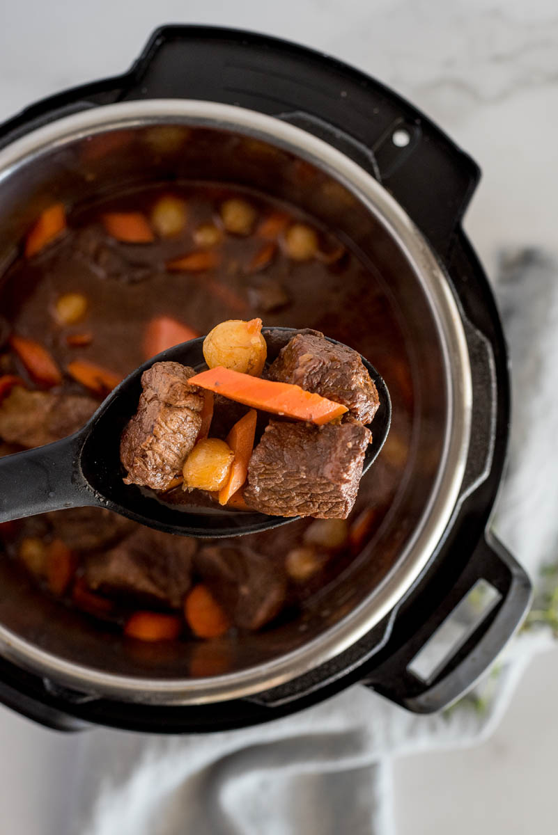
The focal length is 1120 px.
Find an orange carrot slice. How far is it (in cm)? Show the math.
Location: (269, 396)
Edges: (191, 377), (342, 414)
Apparent size = sqrt((342 - 191)**2 + (414 - 377)**2) = 155 px
Actual size ~ 5.1 cm
Distance = focal length * actual size / apparent size = 1120 * 5.1 / 155 = 36.9 cm
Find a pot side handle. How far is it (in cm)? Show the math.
Location: (473, 644)
Edges: (401, 705), (518, 564)
Apparent size = sqrt((518 - 401)**2 + (705 - 564)**2) = 183 px
Actual size ~ 7.3 cm
Distance = focal length * actual size / apparent size = 1120 * 7.3 / 183 = 44.7 cm
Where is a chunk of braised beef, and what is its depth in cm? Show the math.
Location: (162, 426)
Edges: (145, 484), (179, 364)
Apparent size = sqrt((179 - 145)**2 + (484 - 364)**2) = 125 px
Actual size ~ 4.3 cm
Distance = focal length * actual size / apparent size = 1120 * 4.3 / 125 = 38.5 cm
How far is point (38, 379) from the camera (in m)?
0.487
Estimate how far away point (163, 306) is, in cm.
48.7
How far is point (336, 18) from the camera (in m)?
0.518
